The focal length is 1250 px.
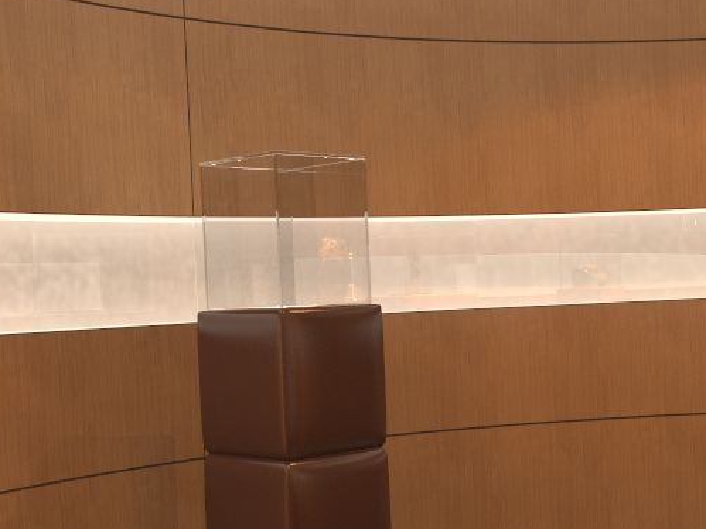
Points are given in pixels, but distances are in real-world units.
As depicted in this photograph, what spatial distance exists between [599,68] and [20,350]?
284 centimetres

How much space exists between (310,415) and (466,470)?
1.56 metres

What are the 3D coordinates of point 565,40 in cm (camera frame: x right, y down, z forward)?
(93, -98, 556)

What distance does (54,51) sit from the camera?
437 centimetres

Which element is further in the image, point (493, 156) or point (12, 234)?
point (493, 156)

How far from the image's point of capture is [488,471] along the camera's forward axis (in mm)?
5410

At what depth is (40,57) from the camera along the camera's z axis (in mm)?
4325

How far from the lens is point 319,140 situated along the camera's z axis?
5138mm

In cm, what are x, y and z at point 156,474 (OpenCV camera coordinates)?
(-73, 78, 461)

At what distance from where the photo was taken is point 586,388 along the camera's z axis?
5.53 metres

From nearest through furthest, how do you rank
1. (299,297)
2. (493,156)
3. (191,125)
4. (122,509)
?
(299,297), (122,509), (191,125), (493,156)

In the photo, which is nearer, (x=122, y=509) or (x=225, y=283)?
(x=225, y=283)

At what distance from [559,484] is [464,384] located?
638 mm

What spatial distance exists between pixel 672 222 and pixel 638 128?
17.6 inches

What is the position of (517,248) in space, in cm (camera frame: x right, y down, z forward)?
(72, -7, 548)

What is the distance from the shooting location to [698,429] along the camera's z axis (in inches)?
219

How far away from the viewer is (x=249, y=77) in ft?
16.3

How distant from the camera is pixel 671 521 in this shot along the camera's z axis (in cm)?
555

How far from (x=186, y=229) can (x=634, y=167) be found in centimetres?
207

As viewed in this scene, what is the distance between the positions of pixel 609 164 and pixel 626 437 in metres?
1.22

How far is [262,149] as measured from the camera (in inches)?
196

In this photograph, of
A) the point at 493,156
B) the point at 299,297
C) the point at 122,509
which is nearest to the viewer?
the point at 299,297
